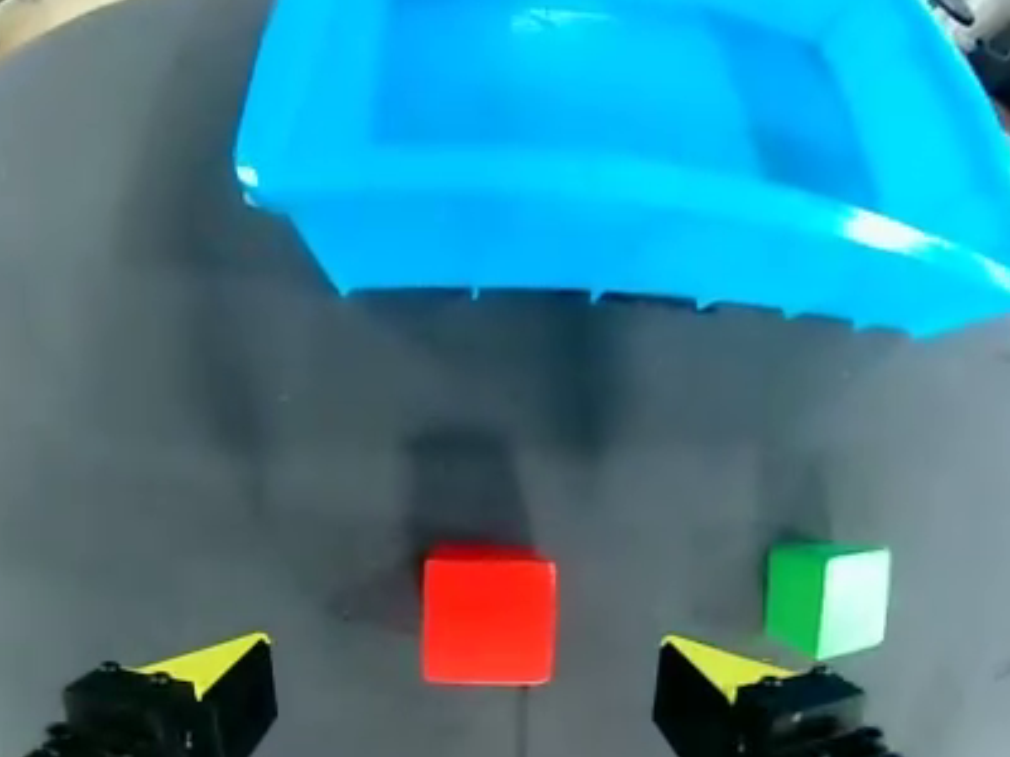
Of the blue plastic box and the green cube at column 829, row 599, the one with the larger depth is the blue plastic box.
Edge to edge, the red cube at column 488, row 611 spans 29 millimeters.
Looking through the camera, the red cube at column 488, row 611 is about 113 millimeters away.
